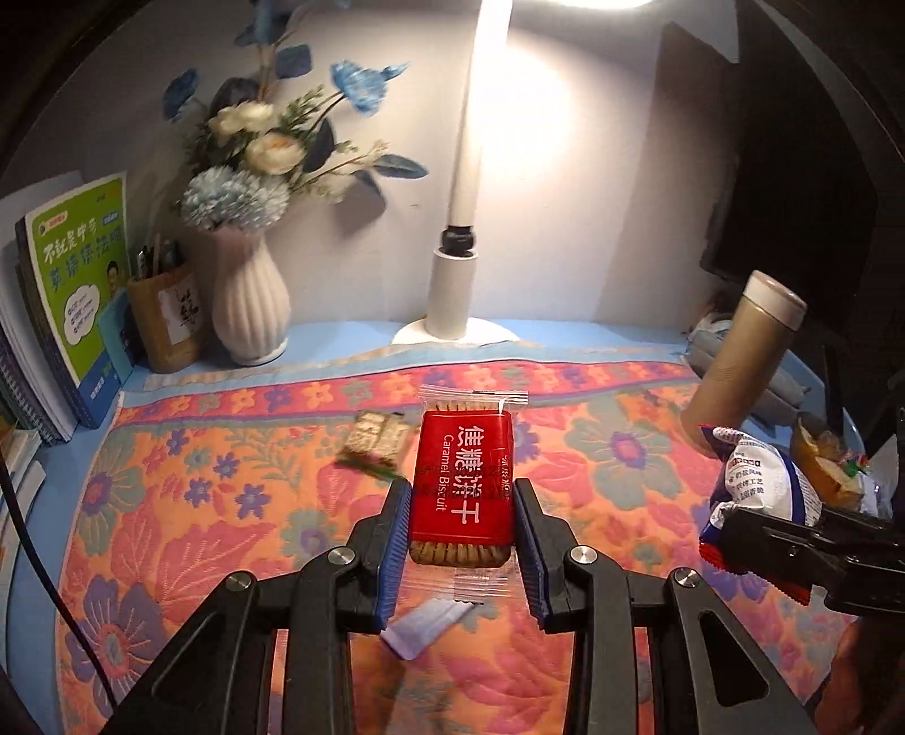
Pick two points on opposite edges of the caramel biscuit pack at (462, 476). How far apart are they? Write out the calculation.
Physical size ≈ 3.5 cm
Opposite edges: (414, 473), (513, 481)
Apparent size = √((513 − 414)² + (481 − 473)²) = 99 px
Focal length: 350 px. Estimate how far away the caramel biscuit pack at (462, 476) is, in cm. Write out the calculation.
Distance = focal length × physical size ÷ apparent size = 350 × 3.5 ÷ 99 = 12.4 cm
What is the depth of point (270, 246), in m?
0.349
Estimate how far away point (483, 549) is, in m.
0.103
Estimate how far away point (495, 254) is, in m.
0.426
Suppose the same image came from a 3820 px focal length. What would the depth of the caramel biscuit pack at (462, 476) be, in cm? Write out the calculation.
Distance = focal length × physical size ÷ apparent size = 3820 × 3.5 ÷ 99 = 135.1 cm
